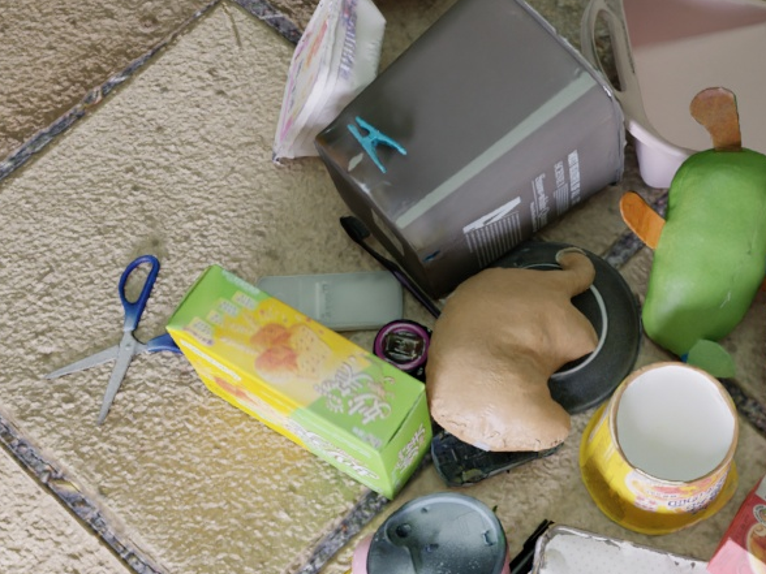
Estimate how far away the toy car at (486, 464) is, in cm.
105.4
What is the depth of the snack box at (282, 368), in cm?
100.6
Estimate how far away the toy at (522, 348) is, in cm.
104.5
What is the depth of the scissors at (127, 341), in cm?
109.9
